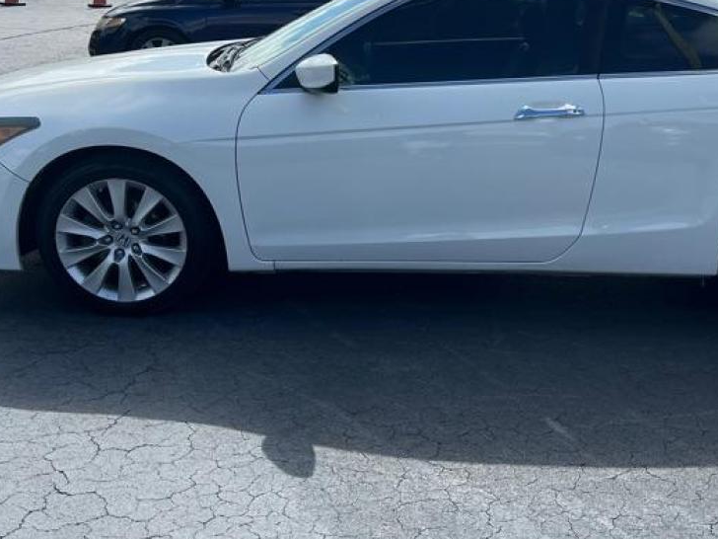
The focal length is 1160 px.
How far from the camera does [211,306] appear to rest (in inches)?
219

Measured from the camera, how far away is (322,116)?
5.03m

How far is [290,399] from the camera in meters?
4.53

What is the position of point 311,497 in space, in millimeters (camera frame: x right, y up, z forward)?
(-150, -730, 3799)

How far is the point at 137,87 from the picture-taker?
522cm

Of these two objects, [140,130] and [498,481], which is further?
[140,130]

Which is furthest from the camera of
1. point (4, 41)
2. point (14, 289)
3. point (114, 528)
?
point (4, 41)

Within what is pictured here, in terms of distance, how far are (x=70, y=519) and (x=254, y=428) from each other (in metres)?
0.80

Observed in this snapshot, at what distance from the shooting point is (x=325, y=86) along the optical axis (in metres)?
4.93

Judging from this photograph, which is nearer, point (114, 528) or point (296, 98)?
point (114, 528)

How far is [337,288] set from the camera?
5.83 meters

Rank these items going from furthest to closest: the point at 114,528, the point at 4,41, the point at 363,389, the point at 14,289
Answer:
the point at 4,41
the point at 14,289
the point at 363,389
the point at 114,528

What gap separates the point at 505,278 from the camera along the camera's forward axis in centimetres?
601

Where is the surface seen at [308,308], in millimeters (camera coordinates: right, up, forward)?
(-236, -182, 5553)

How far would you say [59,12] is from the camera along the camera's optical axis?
2200cm

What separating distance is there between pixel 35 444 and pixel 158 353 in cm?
90

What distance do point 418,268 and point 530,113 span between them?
840mm

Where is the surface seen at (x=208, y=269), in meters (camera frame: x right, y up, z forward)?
(-0.67, 0.00, 5.31)

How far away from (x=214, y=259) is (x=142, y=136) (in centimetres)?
63

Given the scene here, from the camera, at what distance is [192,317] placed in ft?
17.8

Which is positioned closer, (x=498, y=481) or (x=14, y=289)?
(x=498, y=481)

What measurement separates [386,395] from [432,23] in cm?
170

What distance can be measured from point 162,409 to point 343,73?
1.65 m
